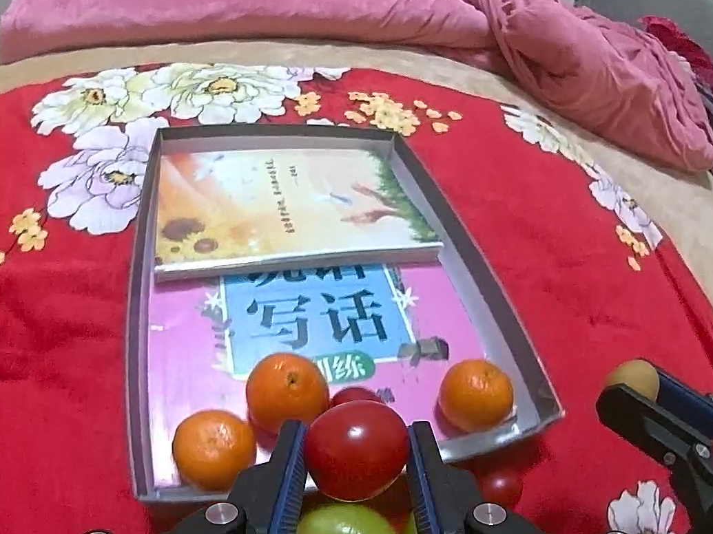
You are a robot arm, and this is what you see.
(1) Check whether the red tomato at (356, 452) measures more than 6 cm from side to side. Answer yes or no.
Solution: no
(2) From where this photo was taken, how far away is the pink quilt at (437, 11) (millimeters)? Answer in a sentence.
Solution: The pink quilt at (437, 11) has a depth from the camera of 618 mm.
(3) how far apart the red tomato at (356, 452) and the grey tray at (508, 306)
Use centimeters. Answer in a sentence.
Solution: The actual distance between the red tomato at (356, 452) and the grey tray at (508, 306) is close to 19.5 cm.
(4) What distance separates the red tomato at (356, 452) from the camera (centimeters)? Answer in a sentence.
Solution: The red tomato at (356, 452) lies at roughly 10.3 cm from the camera.
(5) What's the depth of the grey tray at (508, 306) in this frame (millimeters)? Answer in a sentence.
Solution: Seen from the camera, the grey tray at (508, 306) lies at a depth of 267 mm.
